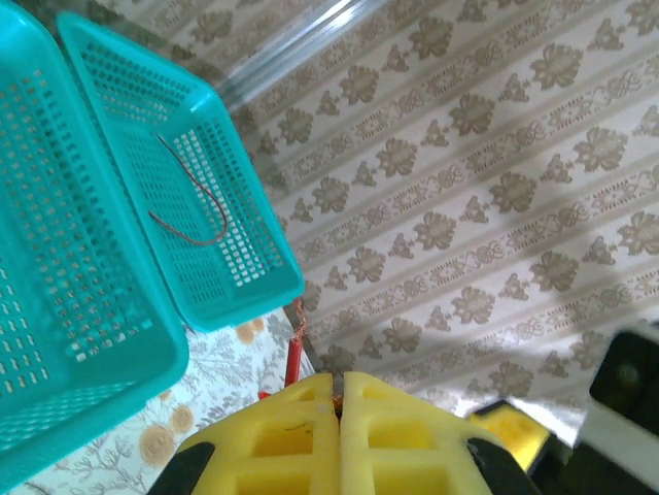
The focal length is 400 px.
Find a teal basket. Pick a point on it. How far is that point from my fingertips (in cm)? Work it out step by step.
Where the fingertips would meet: pixel (340, 395), depth ≈ 9.4 cm
Teal basket: pixel (224, 283), depth ≈ 59.1 cm
Ahead = object depth - fingertip depth = 59.1 - 9.4 = 49.7 cm
Right of the fingertips ≈ -16.1 cm
Down from the fingertips ≈ 1.7 cm
Straight-line distance = sqrt(ahead^2 + right^2 + down^2) = sqrt(49.7^2 + (-16.1)^2 + 1.7^2) = 52.3 cm
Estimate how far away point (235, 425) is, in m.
0.069
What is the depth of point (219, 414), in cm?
47.6
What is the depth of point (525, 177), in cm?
62.7
